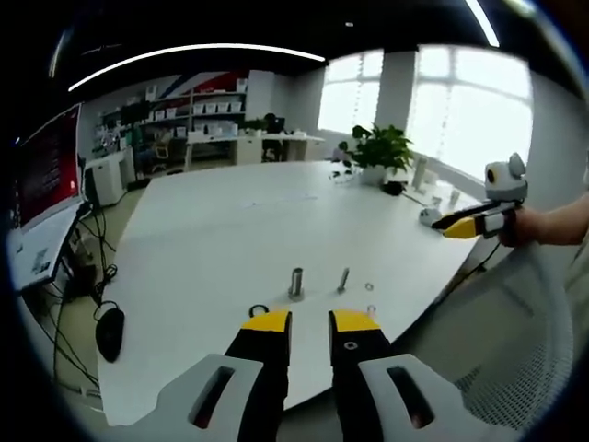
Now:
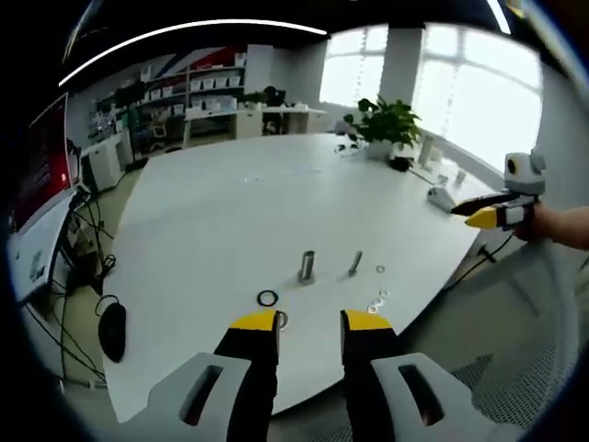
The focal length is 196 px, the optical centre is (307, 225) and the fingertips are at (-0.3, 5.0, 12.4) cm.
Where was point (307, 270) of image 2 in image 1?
[297, 286]
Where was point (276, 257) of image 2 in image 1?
[268, 275]
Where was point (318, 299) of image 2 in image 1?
[308, 314]
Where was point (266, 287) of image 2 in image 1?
[258, 302]
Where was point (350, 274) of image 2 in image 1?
[338, 292]
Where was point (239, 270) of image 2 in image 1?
[234, 285]
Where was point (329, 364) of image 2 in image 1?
[317, 373]
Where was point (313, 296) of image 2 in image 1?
[303, 312]
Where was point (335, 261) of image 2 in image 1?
[324, 280]
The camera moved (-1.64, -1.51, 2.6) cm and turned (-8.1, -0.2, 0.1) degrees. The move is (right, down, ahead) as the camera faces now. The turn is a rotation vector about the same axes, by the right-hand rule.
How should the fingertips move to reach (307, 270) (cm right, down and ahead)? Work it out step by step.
In image 1: (297, 286)
Lens distortion: too large to triangulate
Depth by eye ≈ 32.1 cm
Right of the camera = (x - centre x) · depth / focal length = (307 - 307) · 32.1 / 196 = 0.0 cm
Down from the camera = (y - centre y) · depth / focal length = (270 - 225) · 32.1 / 196 = 7.4 cm
Offset = (right, down, depth) - fingertips = (0.0, 7.4, 32.1) - (-0.3, 5.0, 12.4) = (0.3, 2.4, 19.7) cm
If I closed now, would that point be between the fingertips? no
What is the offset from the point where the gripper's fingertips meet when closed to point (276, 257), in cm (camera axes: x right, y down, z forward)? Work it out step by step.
In image 1: (268, 275)
Lens distortion: too large to triangulate
Depth by eye ≈ 37.8 cm
Right of the camera ≈ -6.1 cm
Down from the camera ≈ 6.3 cm
Offset = (right, down, depth) - fingertips = (-6.1, 6.3, 37.8) - (-0.3, 5.0, 12.4) = (-5.8, 1.3, 25.4) cm
If I closed now, would that point be between the fingertips? no
